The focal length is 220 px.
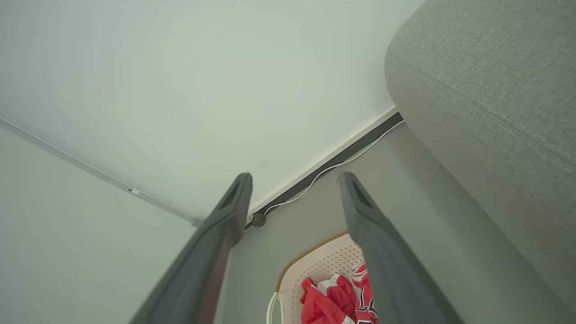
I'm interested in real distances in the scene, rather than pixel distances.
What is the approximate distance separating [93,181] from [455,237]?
956 mm

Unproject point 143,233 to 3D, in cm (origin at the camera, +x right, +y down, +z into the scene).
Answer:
(-45.7, 22.9, 69.2)

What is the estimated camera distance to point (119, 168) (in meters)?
0.70

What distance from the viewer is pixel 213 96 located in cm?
58.9

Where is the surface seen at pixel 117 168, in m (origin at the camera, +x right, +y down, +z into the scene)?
(-0.551, 0.023, 0.705)

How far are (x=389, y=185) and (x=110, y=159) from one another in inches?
32.59

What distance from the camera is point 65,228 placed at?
1.814ft

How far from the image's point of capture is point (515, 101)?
0.18 metres

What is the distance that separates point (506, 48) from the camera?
0.638 ft

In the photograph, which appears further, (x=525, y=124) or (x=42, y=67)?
(x=42, y=67)

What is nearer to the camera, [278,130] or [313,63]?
[313,63]

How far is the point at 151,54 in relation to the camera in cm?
51.2

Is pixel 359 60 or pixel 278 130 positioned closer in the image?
pixel 359 60

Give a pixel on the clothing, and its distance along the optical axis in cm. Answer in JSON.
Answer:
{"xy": [332, 301], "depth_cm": 43.0}

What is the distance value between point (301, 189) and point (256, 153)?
0.705 ft

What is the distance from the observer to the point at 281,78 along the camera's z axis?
0.57 m

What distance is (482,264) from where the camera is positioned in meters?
0.35

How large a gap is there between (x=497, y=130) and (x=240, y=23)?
1.651 ft
